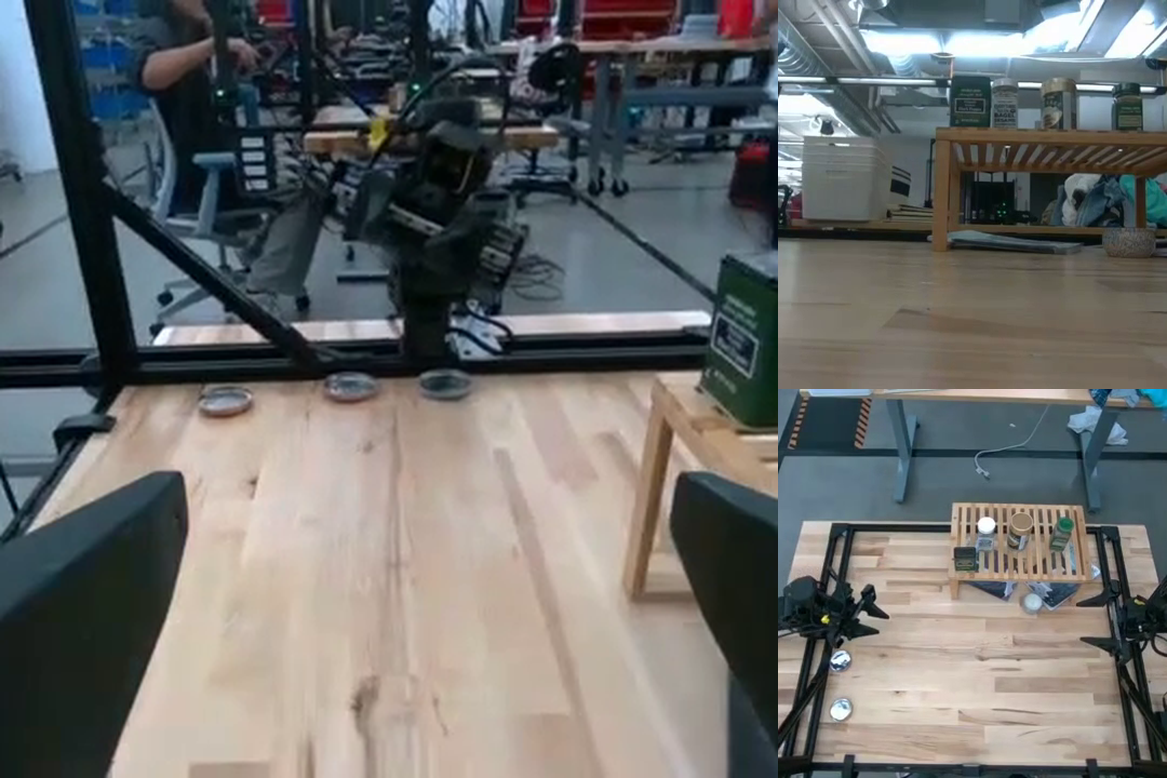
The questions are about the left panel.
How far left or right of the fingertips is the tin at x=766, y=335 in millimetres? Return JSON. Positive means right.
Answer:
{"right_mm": 187}
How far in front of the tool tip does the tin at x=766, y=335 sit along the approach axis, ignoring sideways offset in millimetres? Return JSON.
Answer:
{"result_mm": 238}
